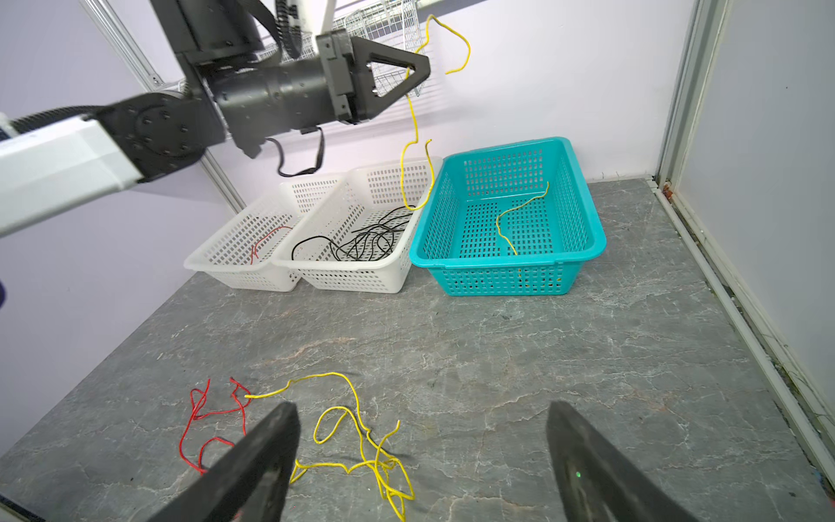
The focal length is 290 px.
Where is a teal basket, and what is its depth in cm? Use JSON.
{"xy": [488, 180], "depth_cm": 66.5}
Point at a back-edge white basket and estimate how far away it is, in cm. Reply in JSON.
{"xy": [363, 196], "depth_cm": 76.8}
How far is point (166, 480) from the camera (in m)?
0.396
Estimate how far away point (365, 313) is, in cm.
52.3
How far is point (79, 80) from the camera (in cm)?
66.0
